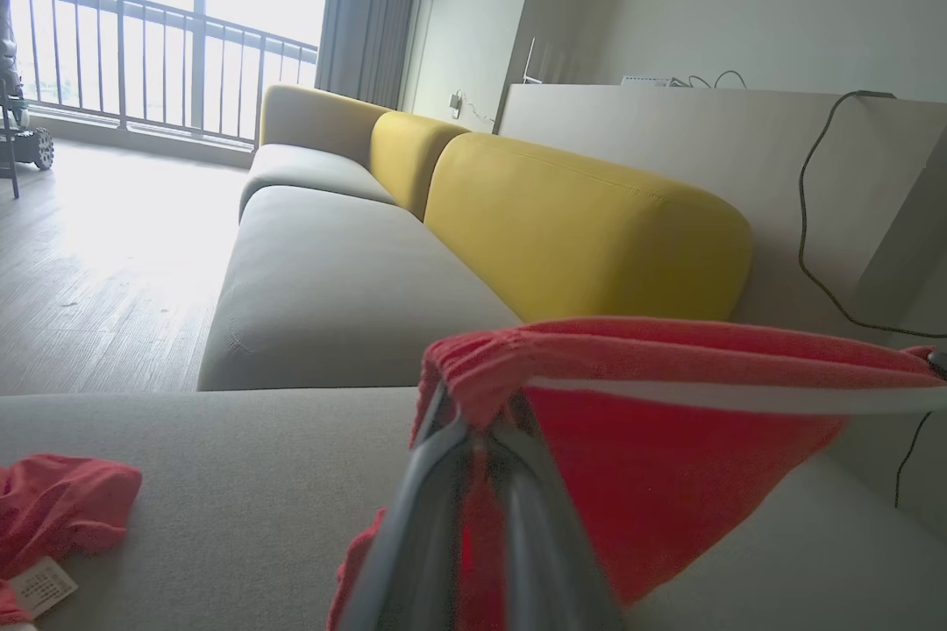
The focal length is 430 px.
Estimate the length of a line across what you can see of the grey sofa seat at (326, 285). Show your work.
Actual size ~ 52.2 cm
Opposite edges: (223, 288), (483, 282)
Size in pixels = sqrt((483 - 223)**2 + (288 - 282)**2) = 260 px
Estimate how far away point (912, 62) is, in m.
0.81
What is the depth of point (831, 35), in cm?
95.5
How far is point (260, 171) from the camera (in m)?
1.69
